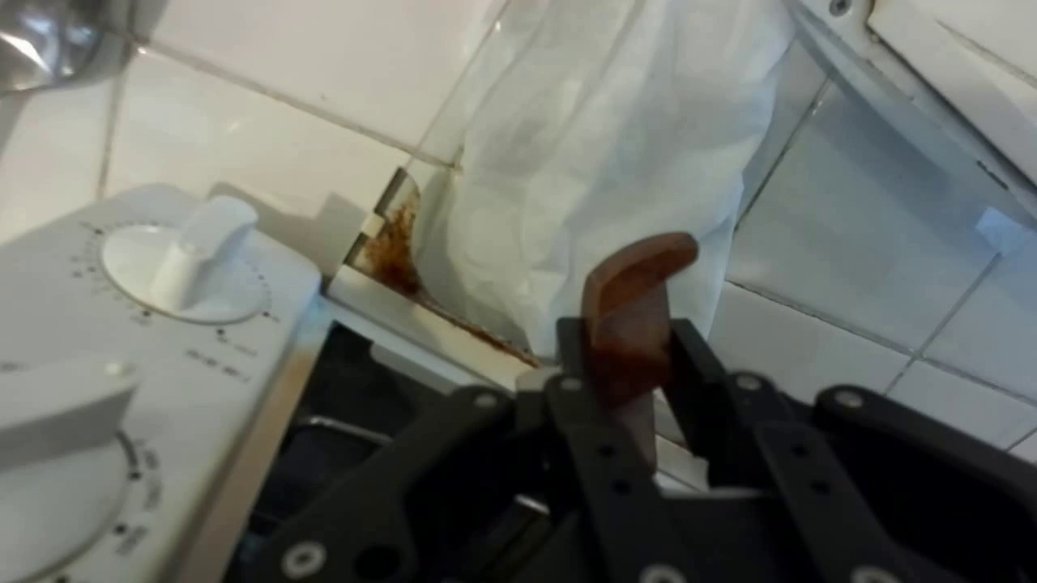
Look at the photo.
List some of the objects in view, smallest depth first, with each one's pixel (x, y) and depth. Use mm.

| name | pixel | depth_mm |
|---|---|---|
| white plastic appliance | [145, 329] | 139 |
| white plastic bag | [596, 128] | 196 |

